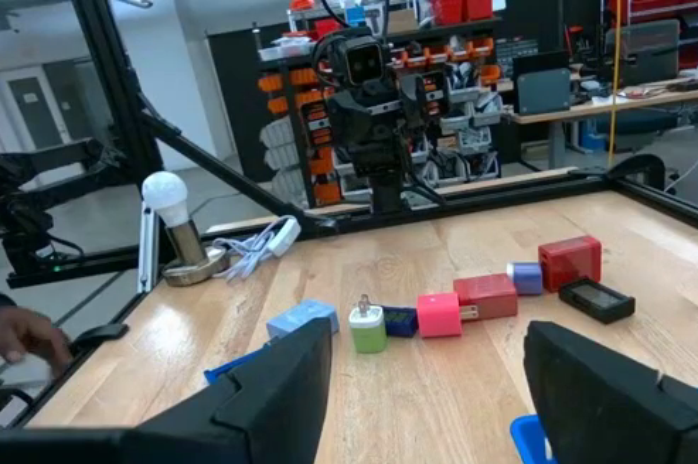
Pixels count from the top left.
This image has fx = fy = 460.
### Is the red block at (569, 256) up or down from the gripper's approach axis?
Go down.

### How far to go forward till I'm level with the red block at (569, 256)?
Approx. 33 centimetres.

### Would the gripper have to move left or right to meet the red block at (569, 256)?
Right, judging by the image.

